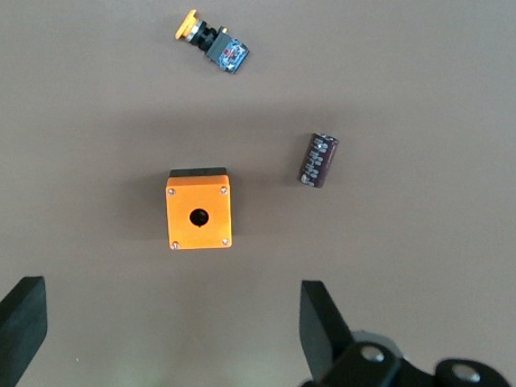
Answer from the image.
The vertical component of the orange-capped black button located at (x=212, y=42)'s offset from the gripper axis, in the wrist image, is 123 millimetres up.
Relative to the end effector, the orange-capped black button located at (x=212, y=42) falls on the right.
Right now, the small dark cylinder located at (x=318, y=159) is 384 millimetres from the gripper tips.
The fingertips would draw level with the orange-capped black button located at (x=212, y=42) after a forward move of 337 millimetres.
